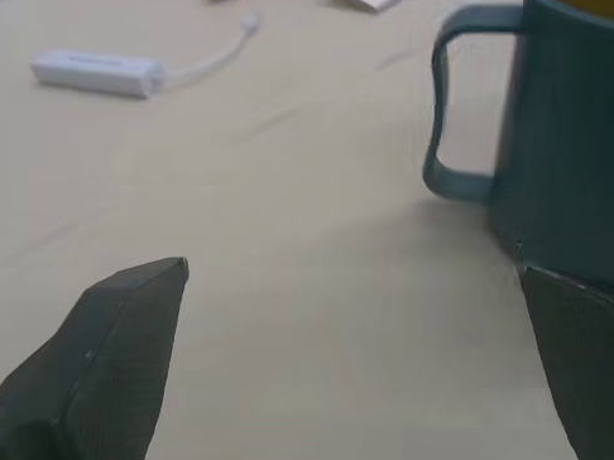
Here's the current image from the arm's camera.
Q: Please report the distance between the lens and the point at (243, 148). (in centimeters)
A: Around 27.9 cm
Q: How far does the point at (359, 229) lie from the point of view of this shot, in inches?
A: Around 8.7 in
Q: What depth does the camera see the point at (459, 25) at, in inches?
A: Around 6.9 in
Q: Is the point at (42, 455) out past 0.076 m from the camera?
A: No
